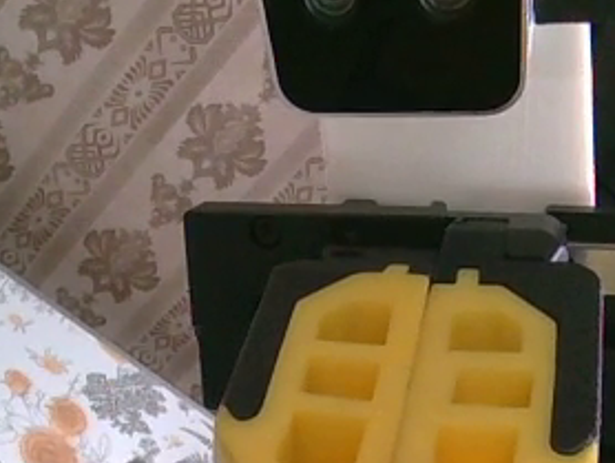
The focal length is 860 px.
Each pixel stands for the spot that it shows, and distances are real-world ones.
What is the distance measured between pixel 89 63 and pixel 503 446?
58.3cm

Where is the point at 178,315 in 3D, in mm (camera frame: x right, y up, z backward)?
(-109, -71, -724)

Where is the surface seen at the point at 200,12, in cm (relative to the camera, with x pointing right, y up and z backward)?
(-7.4, 15.0, -62.4)

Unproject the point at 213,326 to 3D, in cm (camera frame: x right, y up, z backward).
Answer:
(-1.8, -1.9, -16.9)

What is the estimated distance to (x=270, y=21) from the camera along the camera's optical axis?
0.470 ft

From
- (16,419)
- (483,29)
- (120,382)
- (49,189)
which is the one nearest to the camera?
(483,29)

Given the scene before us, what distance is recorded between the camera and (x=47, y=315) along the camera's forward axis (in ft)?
2.054

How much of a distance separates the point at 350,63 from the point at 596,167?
0.312ft

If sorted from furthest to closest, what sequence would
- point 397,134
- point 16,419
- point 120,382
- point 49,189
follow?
point 49,189, point 120,382, point 16,419, point 397,134

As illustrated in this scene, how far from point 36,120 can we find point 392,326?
0.585 meters

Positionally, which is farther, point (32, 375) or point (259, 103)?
point (259, 103)

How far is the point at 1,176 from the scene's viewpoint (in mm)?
680

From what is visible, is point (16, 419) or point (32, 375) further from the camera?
point (32, 375)

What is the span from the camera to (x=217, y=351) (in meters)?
0.171

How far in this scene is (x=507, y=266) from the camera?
13.5cm

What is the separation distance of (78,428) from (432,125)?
46.2 centimetres

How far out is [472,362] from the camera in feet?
0.387

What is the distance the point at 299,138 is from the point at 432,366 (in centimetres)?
54.7

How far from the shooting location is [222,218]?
0.162 metres

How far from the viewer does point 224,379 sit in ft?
0.569

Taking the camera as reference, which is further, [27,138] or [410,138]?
[27,138]

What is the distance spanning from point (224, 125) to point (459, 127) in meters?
0.508

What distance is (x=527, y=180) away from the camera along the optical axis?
0.536 feet
